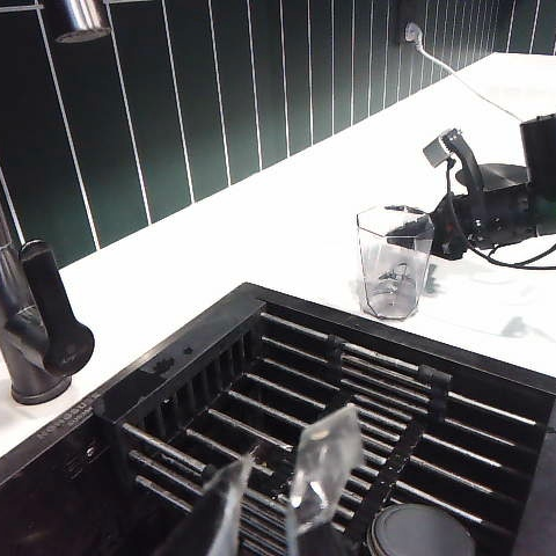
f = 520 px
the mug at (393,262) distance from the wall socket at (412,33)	79 centimeters
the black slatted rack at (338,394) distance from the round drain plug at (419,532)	18 centimeters
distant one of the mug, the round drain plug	the mug
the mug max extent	12 centimeters
